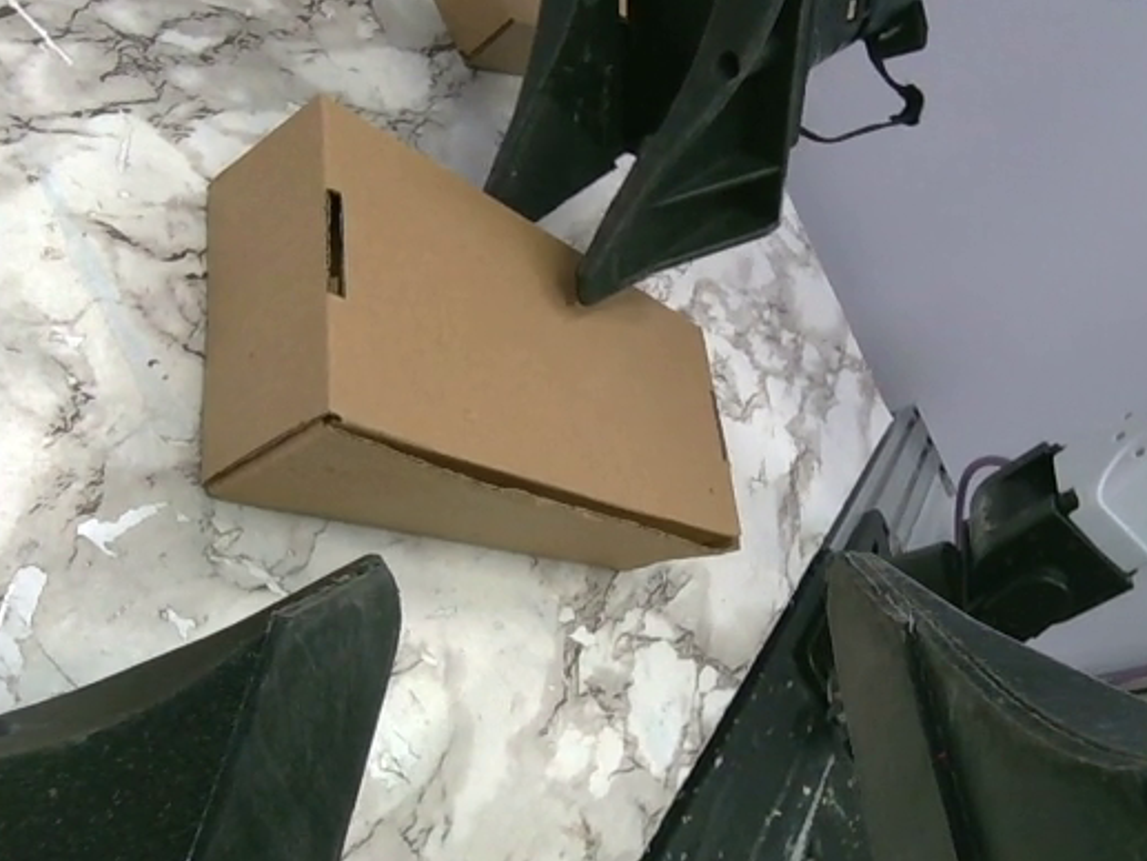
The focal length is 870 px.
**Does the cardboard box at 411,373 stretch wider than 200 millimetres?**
no

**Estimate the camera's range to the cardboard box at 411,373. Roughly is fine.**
8 inches from the camera.

